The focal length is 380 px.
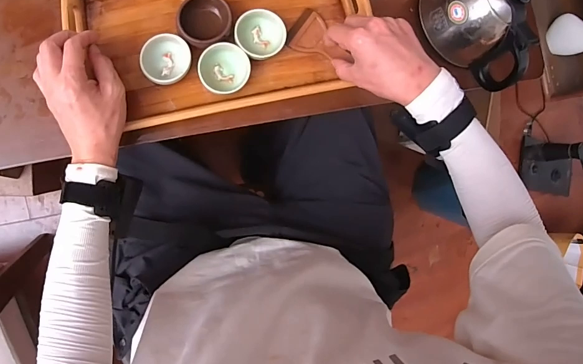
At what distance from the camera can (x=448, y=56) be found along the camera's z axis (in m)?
0.499

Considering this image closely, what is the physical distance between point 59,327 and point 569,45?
76.33 inches

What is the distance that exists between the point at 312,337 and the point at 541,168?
152.6cm

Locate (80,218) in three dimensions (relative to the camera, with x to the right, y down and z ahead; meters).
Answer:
(-0.191, 0.037, 0.312)

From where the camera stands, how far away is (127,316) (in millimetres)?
507

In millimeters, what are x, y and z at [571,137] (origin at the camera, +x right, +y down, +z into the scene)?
(1299, -174, 1416)

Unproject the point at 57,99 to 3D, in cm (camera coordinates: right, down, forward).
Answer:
(-22.1, -7.6, 31.0)

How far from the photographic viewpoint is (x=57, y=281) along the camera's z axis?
11.46 inches

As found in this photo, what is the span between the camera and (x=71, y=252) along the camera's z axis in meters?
0.300

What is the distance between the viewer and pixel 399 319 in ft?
4.246

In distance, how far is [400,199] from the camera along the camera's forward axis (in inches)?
47.40

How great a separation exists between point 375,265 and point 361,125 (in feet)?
0.713

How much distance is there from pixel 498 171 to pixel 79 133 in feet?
1.391

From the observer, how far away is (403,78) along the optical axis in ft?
1.174

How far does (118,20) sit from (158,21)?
1.95 inches

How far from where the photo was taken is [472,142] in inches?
14.13

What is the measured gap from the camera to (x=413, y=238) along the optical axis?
1.232 metres
